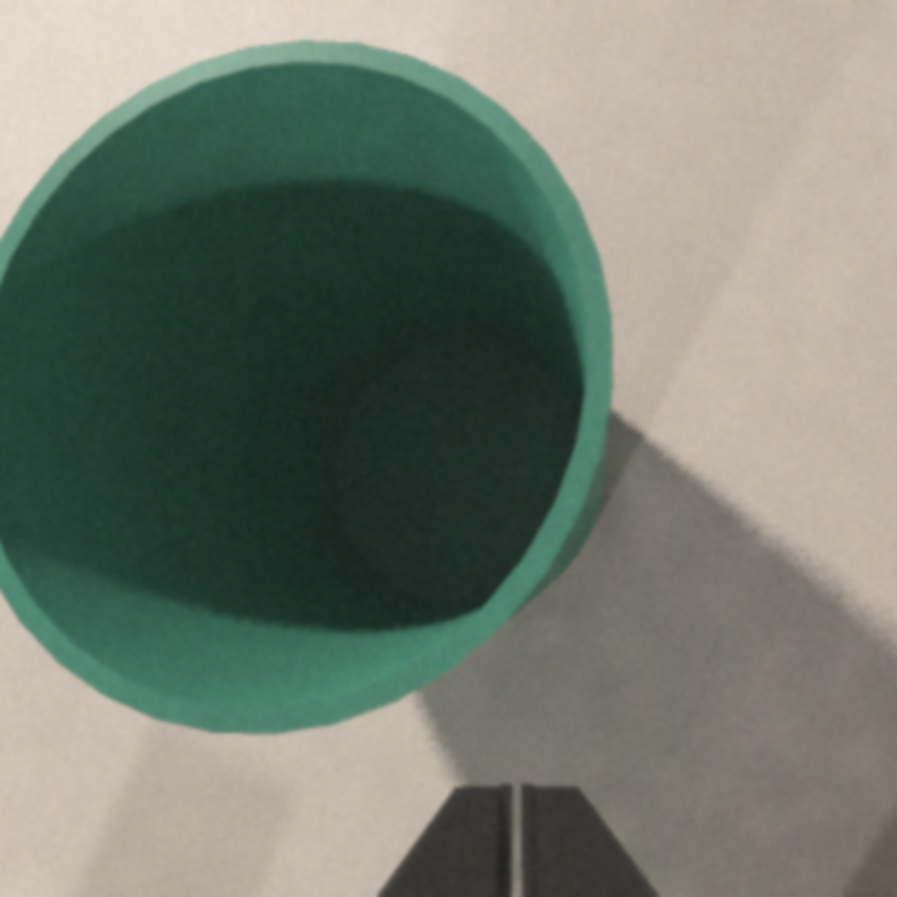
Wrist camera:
[request] From the wrist camera view, is the cup at <286, 388> on the gripper's left side?
[reply] Yes
[request] Need to align with the spot at pixel <685, 75>: what's my horizontal and vertical correction? Reply in plain English.
[reply] Aiming the tool tip at the spot at pixel <685, 75> without moving forward requires 1.5 in to the right and 3.2 in up.
[request] Quick check: fingertips to the cup at <286, 388>, along the approach axis, how far? Reply in plain English.
[reply] Looking down the gripper's axis, the fingertips are behind the cup at <286, 388> by 3.7 in.
[request] how far is the spot at pixel <59, 237> off the gripper centerline, left or right? Reply in plain English.
[reply] Taken left-right from the claw, the spot at pixel <59, 237> is located 2.5 in to the left.
